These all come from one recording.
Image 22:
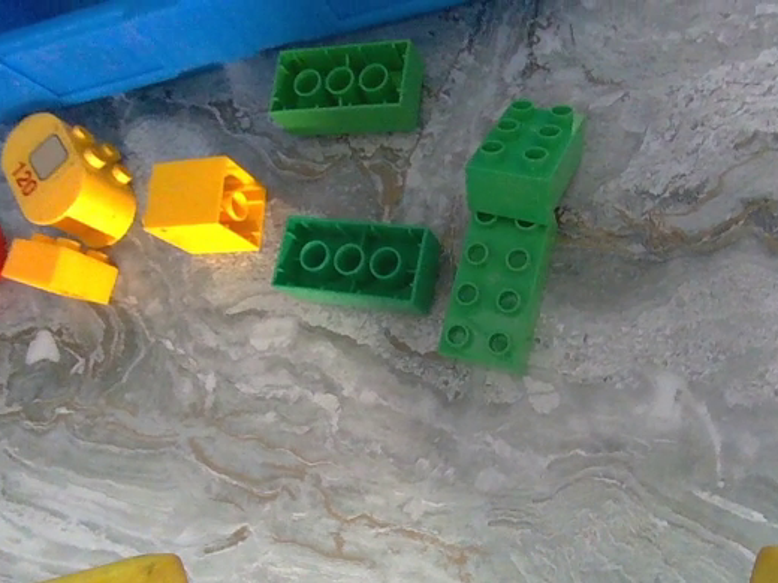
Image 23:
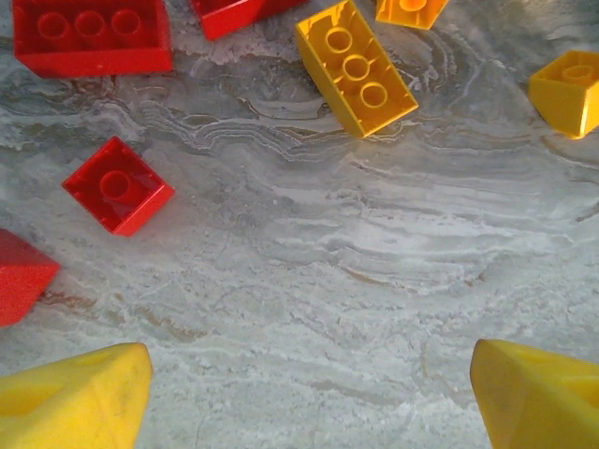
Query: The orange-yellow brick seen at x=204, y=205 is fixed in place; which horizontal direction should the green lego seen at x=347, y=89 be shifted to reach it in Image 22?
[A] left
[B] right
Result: A
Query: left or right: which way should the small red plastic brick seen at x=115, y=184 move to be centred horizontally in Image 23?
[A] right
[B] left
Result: A
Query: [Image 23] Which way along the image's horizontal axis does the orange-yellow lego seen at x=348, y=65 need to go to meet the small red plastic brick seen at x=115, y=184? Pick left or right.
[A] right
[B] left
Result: B
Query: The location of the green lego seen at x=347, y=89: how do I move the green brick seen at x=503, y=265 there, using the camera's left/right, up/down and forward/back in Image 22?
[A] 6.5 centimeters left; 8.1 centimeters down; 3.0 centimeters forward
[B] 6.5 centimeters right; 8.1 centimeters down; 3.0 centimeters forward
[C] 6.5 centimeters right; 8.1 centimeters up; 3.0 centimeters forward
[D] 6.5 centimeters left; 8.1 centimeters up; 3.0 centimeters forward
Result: D
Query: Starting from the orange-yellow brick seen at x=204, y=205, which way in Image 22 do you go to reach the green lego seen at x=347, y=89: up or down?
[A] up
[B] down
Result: A
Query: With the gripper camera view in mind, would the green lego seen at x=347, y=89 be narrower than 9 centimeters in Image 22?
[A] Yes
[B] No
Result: A
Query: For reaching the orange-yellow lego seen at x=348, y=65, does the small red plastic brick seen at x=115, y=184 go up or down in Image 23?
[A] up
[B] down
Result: A
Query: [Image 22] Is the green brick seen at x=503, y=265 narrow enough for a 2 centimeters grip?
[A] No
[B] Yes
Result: A
